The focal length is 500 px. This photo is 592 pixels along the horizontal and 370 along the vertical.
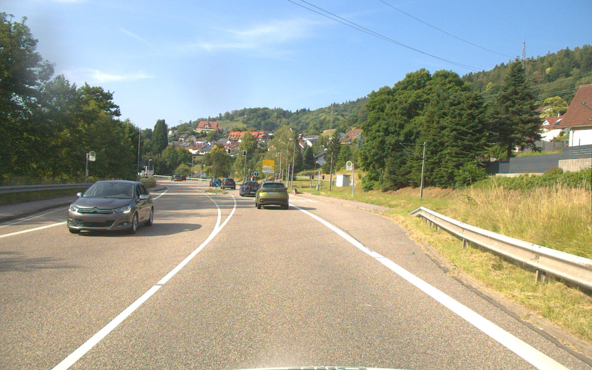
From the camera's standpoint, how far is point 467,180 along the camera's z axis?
211ft

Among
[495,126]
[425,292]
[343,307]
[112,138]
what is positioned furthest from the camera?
[495,126]

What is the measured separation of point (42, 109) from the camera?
34.4 meters

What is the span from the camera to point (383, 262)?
31.9ft

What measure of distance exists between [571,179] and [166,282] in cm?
4611

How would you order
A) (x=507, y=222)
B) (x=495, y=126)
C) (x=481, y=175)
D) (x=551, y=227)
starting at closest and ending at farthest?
(x=551, y=227), (x=507, y=222), (x=481, y=175), (x=495, y=126)

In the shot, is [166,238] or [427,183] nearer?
[166,238]

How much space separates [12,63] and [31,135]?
9494mm

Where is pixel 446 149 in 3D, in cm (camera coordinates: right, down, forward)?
(2018, -426, 6907)

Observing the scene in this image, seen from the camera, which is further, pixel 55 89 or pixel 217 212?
pixel 55 89

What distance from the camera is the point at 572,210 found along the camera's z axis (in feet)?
38.4

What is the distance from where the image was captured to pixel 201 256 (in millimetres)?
10184

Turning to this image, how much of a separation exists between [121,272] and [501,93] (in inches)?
2763

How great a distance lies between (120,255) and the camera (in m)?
10.3

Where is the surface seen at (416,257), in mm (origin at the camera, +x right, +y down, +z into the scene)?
(2410, 1505, 10387)

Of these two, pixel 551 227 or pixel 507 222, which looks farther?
pixel 507 222

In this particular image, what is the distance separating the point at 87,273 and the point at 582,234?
8.58 metres

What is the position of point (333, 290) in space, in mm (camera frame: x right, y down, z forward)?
(471, 1487, 7161)

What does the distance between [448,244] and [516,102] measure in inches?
2608

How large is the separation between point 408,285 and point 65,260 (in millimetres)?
6439

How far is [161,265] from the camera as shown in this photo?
908cm

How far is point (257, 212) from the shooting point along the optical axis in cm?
2411

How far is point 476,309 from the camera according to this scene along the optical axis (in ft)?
20.5
